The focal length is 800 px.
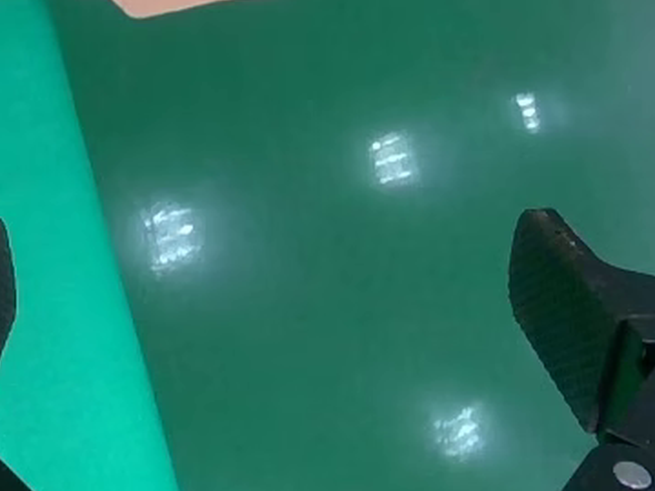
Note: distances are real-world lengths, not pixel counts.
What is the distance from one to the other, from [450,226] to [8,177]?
0.431m

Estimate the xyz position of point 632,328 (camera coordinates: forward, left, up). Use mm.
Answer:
(118, -42, -11)

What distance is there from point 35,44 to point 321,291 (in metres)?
0.281

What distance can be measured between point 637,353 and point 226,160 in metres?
0.446

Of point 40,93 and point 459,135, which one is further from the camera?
point 459,135

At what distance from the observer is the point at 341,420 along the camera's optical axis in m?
0.618

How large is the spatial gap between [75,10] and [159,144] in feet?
0.324

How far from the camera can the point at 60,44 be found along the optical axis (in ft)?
1.467

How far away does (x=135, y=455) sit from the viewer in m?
0.476

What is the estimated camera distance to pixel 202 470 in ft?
1.693

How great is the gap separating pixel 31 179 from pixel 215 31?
179mm

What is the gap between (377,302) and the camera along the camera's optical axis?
25.92 inches

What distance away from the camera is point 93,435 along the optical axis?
45.5cm

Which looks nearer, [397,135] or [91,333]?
[91,333]

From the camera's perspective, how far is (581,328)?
13.0cm

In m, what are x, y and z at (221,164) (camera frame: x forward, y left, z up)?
(0.538, 0.074, 0.056)

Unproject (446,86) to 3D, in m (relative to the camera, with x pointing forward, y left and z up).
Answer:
(0.749, -0.107, 0.148)

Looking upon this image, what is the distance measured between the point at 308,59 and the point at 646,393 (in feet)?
1.759

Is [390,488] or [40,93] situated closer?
[40,93]

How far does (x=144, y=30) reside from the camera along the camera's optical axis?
0.494 m

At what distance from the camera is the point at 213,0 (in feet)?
1.763
